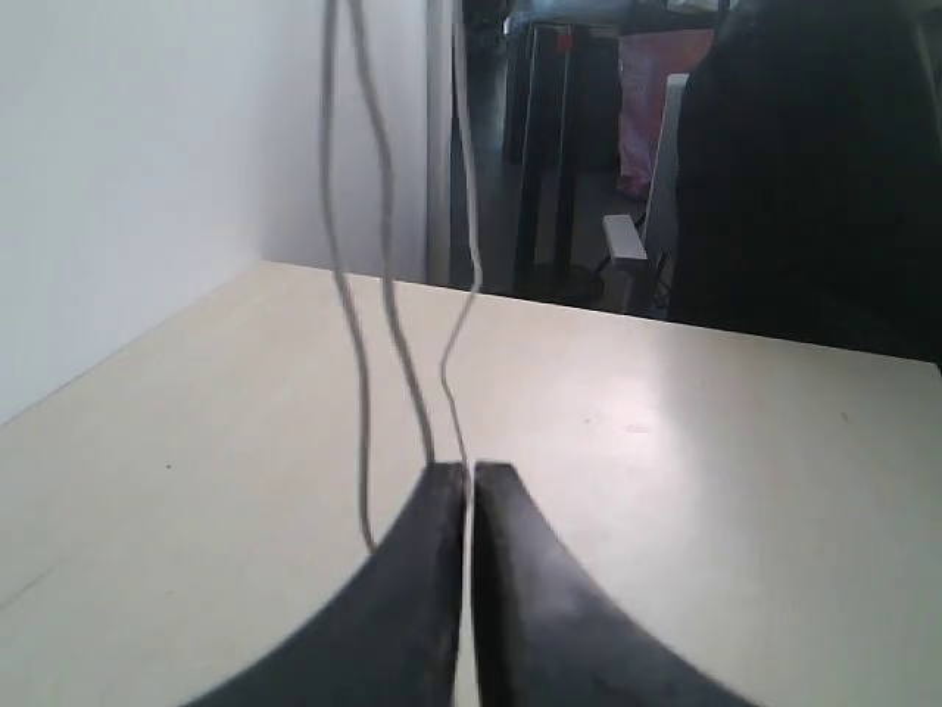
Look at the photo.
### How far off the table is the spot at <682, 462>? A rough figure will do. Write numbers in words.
zero millimetres

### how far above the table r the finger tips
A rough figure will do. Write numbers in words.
two hundred thirty-eight millimetres

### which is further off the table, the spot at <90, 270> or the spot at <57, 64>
the spot at <57, 64>

